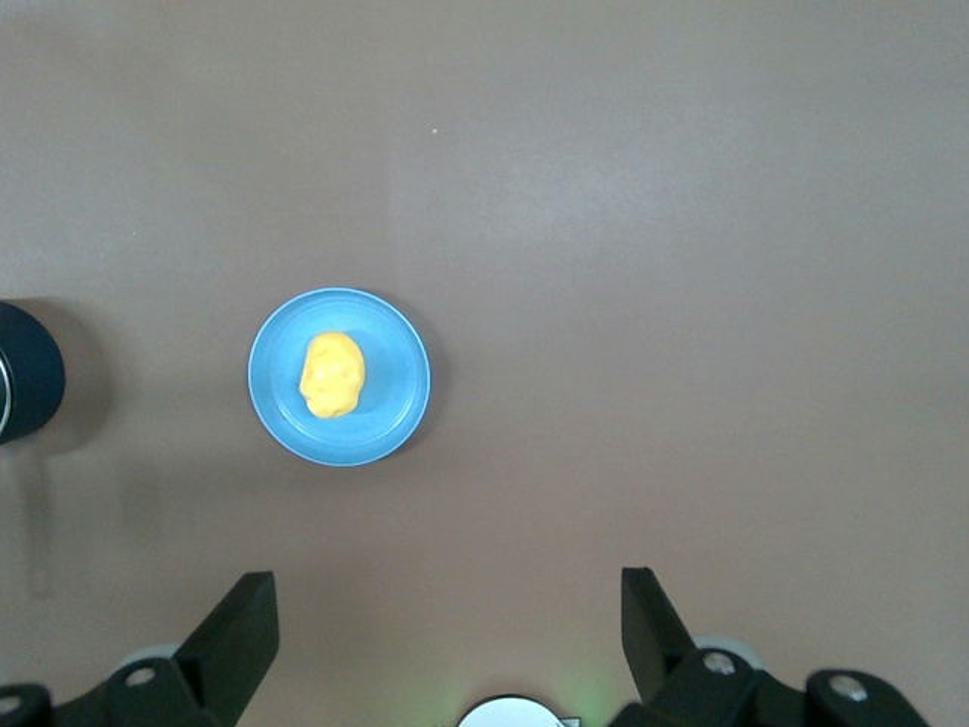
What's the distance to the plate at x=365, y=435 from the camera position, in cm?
67 cm.

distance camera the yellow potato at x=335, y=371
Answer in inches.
24 in, roughly.

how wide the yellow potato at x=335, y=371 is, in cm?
My estimate is 6 cm.

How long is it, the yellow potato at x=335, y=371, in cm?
Looks like 9 cm.

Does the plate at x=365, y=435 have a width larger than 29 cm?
No.

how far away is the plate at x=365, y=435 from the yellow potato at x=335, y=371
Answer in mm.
Best guess: 100 mm.

